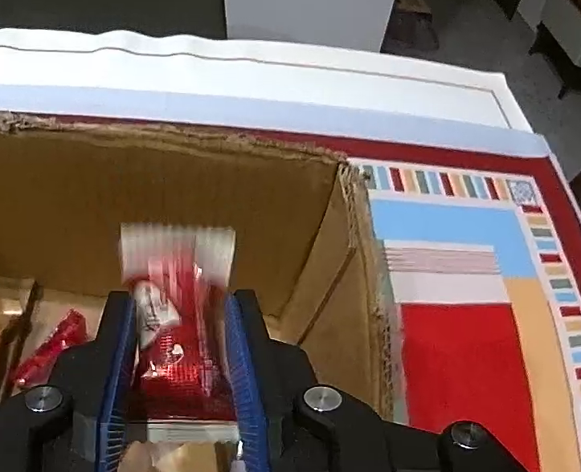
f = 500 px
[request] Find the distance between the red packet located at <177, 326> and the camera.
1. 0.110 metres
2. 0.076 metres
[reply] 1.
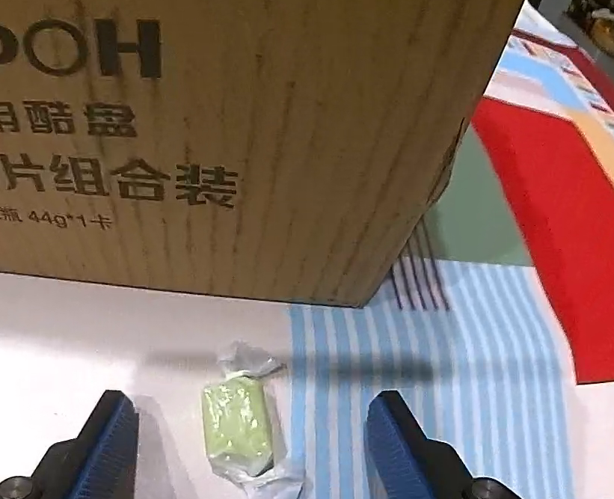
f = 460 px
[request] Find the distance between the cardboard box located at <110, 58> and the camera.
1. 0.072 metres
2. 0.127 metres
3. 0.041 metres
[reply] 1.
